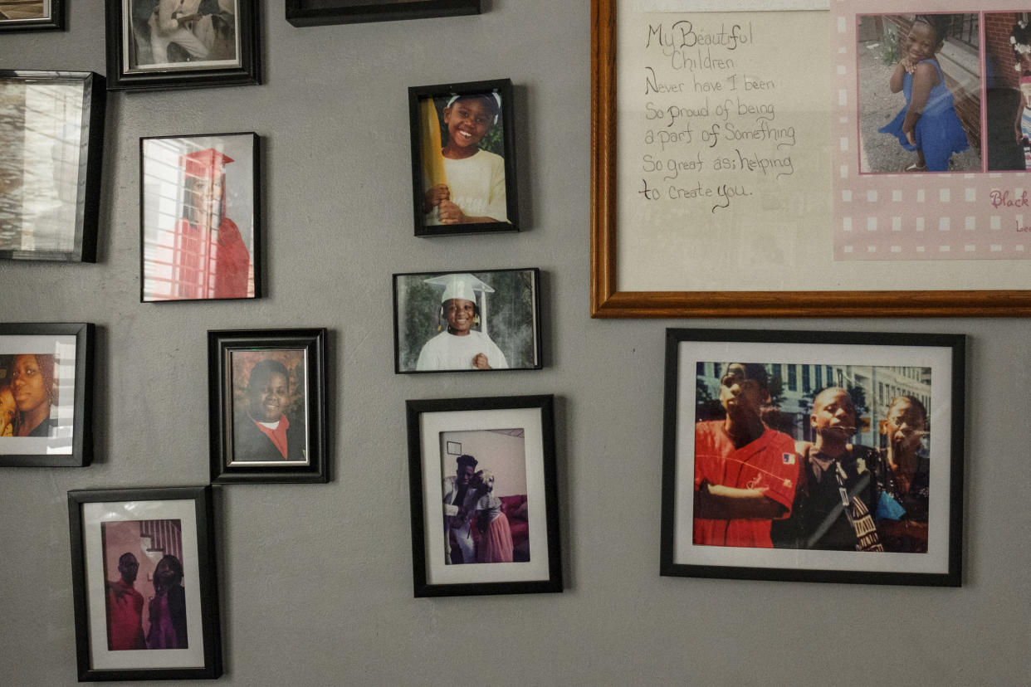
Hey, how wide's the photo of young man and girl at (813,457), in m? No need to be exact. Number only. 0.25
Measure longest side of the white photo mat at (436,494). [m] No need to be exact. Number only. 0.18
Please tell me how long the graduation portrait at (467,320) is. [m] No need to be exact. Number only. 0.16
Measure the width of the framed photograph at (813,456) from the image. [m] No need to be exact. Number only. 0.31
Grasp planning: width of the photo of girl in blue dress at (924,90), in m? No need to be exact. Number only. 0.13
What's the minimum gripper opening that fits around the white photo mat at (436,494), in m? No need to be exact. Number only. 0.13
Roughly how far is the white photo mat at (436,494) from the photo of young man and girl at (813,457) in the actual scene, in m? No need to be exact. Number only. 0.40
